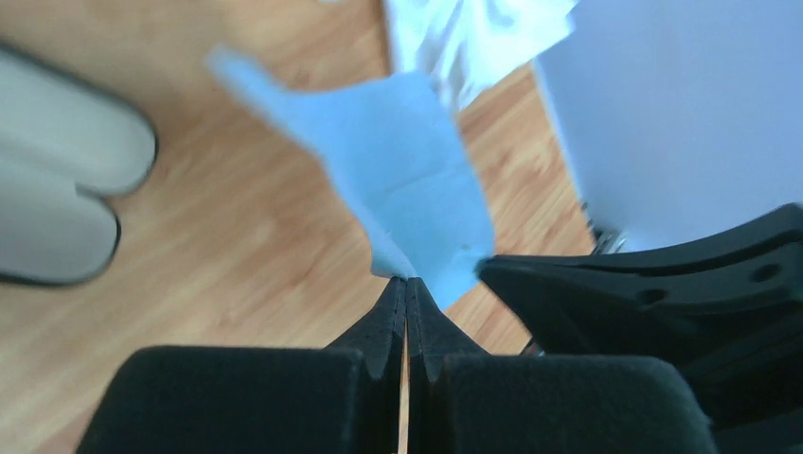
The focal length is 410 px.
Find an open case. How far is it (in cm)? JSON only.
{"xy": [57, 180], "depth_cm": 21.7}
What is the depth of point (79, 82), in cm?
22.0
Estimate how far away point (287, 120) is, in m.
0.291
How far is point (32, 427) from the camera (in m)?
0.216
